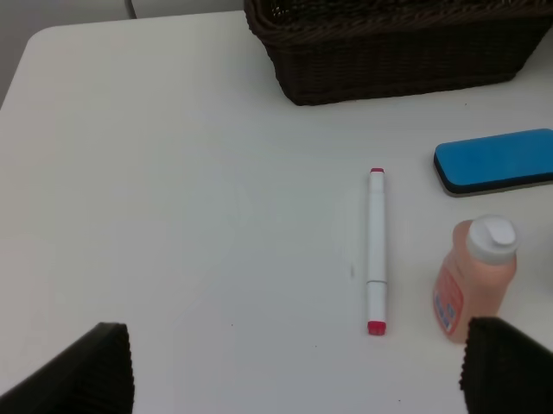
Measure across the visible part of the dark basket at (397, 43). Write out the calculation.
Actual span ≈ 25.1 cm
Edges: (267, 53), (532, 53)
Span in pixels = 532 − 267 = 265 px
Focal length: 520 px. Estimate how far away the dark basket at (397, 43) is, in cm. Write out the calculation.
Depth = focal length × actual span / span in pixels = 520 × 25.1 / 265 = 49.3 cm
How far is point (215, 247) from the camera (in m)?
0.432
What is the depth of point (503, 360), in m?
0.102
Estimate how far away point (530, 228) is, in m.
0.425
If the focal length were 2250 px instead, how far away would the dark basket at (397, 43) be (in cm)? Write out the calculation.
Depth = focal length × actual span / span in pixels = 2250 × 25.1 / 265 = 213.1 cm
